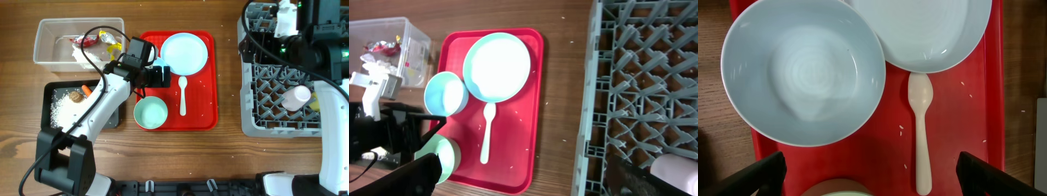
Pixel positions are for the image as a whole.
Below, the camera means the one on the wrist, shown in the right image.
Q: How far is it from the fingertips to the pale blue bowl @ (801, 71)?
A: Distance is 4.8 inches.
